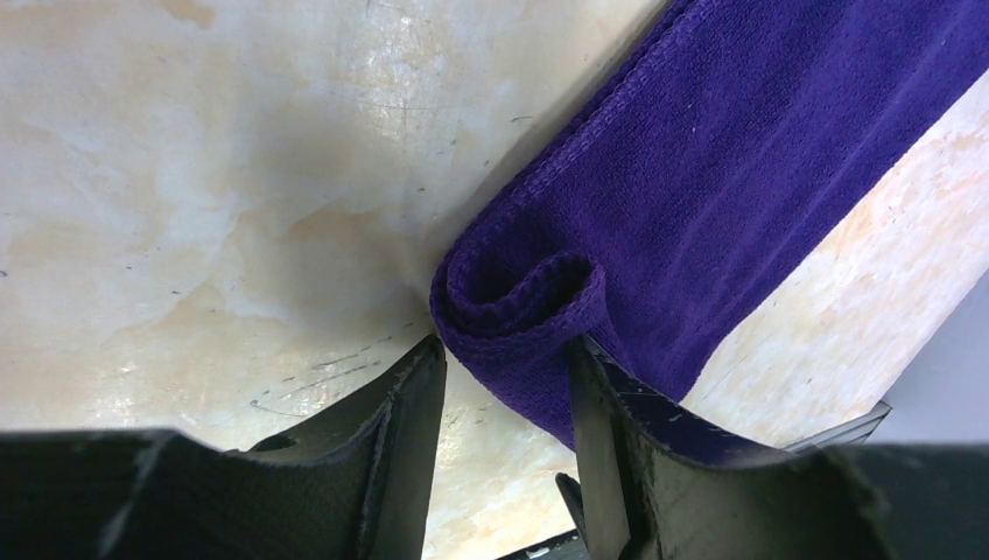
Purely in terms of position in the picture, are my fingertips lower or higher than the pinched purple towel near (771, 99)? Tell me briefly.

The fingertips are lower in the picture.

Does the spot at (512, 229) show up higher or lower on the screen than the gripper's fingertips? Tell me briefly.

The spot at (512, 229) is higher in the 2D image.

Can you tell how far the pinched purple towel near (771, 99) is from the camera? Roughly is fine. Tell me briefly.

Depth: 0.16 m.

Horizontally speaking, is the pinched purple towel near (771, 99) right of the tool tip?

yep

